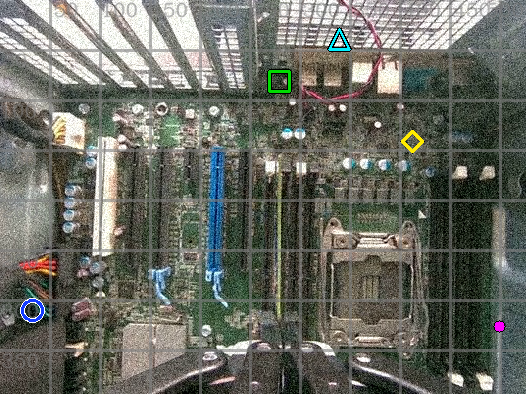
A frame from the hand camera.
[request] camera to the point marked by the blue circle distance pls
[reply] 21.5 cm
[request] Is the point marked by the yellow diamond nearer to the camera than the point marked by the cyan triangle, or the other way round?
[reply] the point marked by the cyan triangle
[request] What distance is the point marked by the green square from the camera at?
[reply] 24.5 cm
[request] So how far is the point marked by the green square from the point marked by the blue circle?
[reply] 23.7 cm
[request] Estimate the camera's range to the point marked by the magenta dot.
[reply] 23.2 cm
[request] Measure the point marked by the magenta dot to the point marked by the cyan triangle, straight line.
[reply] 23.1 cm
